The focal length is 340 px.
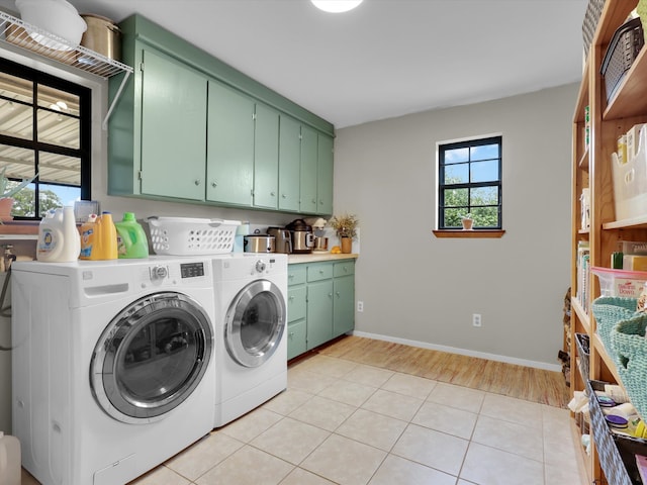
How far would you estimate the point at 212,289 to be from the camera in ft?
6.12

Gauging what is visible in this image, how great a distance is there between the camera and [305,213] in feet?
12.0

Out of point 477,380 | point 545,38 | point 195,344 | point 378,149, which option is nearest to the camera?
point 195,344

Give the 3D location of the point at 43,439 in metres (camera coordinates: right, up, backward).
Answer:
(-1.21, -0.85, -1.48)

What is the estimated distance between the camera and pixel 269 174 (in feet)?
10.0

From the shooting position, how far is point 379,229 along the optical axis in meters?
3.62

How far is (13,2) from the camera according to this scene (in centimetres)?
176

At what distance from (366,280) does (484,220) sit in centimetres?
132

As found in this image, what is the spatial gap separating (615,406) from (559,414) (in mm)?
1368

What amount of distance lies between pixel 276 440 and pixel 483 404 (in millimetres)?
1368

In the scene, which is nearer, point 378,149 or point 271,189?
point 271,189

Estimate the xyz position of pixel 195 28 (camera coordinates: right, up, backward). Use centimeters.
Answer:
(-80, 133, -212)

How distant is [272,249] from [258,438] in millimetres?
1618

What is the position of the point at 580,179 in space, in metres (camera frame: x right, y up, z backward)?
(1.53, 0.38, -2.03)

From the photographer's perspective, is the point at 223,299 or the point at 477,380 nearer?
the point at 223,299

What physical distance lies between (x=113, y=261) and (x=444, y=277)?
273 centimetres

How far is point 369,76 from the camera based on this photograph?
106 inches

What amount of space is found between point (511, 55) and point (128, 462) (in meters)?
3.25

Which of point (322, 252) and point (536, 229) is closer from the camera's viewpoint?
point (536, 229)

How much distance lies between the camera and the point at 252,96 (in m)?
2.81

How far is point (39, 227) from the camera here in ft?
5.49

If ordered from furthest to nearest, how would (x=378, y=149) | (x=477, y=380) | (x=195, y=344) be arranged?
(x=378, y=149) → (x=477, y=380) → (x=195, y=344)

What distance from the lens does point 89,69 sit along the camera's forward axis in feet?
6.69
